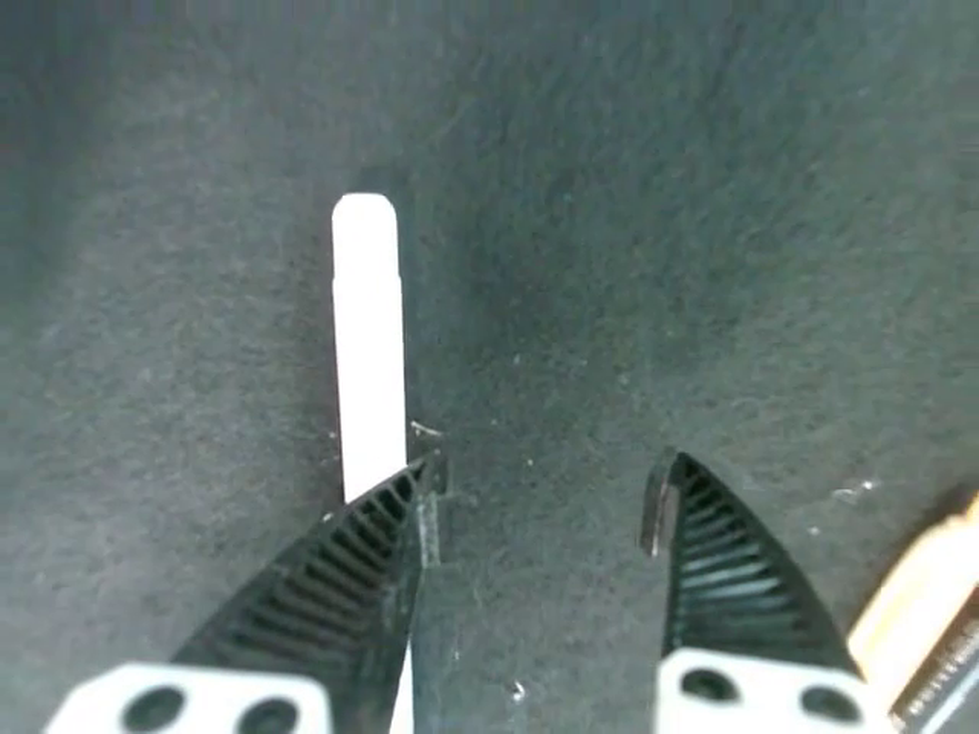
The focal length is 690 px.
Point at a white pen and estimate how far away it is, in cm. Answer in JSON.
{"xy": [366, 335], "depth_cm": 15.5}
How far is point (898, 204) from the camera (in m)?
0.159
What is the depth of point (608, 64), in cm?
14.4
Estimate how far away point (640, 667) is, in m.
0.186
